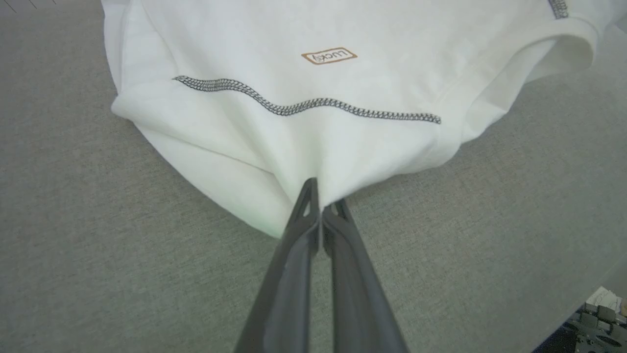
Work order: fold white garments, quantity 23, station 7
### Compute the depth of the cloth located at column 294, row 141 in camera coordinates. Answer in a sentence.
Looking through the camera, the cloth located at column 294, row 141 is about 5.6 inches away.

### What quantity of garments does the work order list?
23 garments

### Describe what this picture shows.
A dark two-fingered gripper is pinching the edge of a white piece of fabric with dark stitching, above a plain grey surface.

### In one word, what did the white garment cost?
Unknown

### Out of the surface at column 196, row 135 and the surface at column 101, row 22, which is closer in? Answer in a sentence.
Of the surface at column 196, row 135 and the surface at column 101, row 22, the shallower in depth is the surface at column 196, row 135.

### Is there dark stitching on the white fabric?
Yes, a dark line of stitching runs across it.

